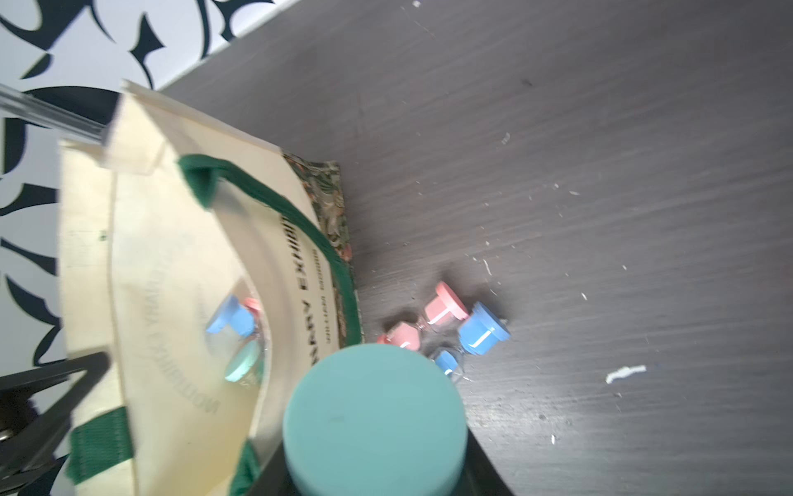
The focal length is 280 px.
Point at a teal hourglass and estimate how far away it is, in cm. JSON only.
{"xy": [374, 423], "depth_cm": 6.3}
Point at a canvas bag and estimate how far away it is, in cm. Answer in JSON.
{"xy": [172, 257], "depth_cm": 28.8}
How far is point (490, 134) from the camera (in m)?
0.319
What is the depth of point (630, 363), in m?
0.260
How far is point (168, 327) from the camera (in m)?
0.280
